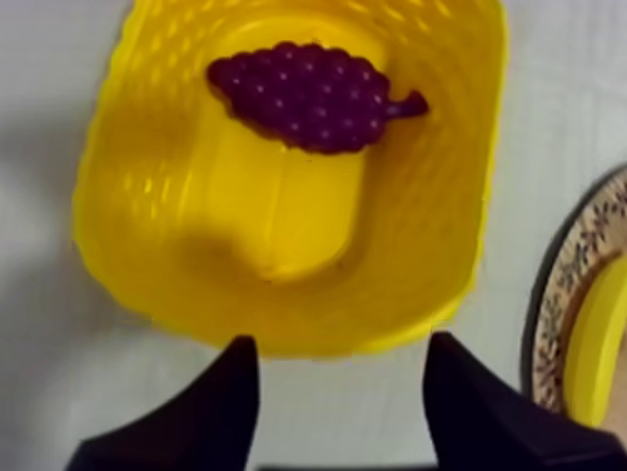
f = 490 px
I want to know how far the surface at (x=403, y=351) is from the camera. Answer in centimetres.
The camera is 33.2 cm from the surface at (x=403, y=351).
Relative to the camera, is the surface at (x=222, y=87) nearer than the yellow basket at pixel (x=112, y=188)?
Nope
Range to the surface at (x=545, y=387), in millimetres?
325 mm, roughly.
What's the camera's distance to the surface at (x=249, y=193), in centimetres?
The depth is 32.6 cm.
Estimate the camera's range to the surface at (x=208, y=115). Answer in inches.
That's 12.7 in.
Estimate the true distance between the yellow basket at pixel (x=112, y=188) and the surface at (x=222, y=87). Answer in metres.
~0.107 m
